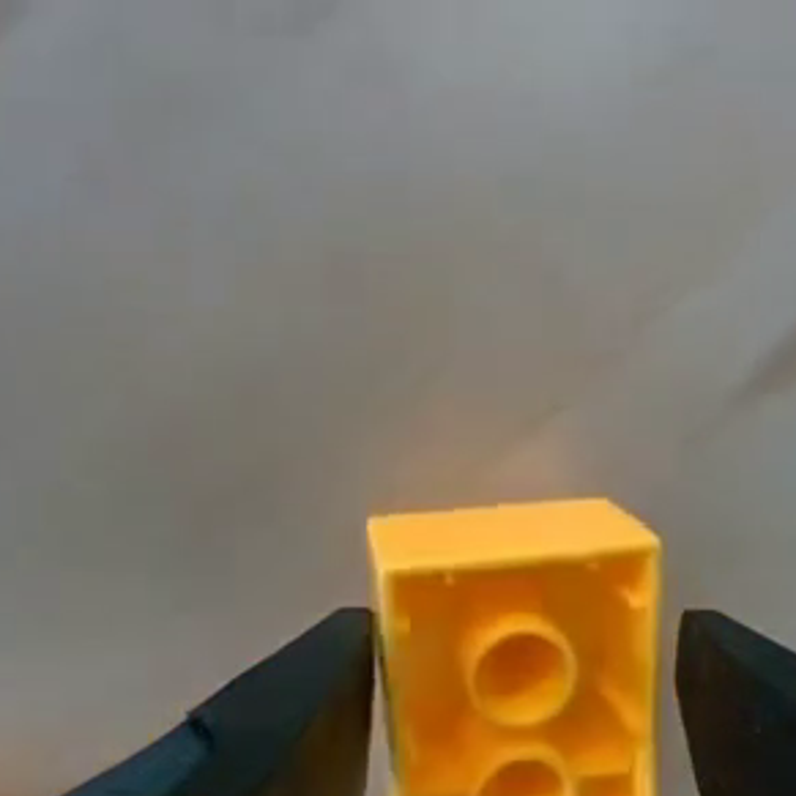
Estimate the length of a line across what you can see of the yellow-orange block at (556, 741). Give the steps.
Physical size ~ 3.1 cm
Edge pixels: (392, 741), (655, 741)
Size in pixels = 655 - 392 = 263 px
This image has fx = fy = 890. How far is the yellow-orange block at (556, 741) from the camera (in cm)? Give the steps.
Depth = focal length * physical size / size in pixels = 890 * 3.1 / 263 = 10.5 cm
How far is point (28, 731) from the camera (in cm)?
11.8
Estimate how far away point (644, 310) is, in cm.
11.5
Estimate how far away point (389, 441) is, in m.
0.115
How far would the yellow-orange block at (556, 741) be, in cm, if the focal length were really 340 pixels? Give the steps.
Depth = focal length * physical size / size in pixels = 340 * 3.1 / 263 = 4.0 cm
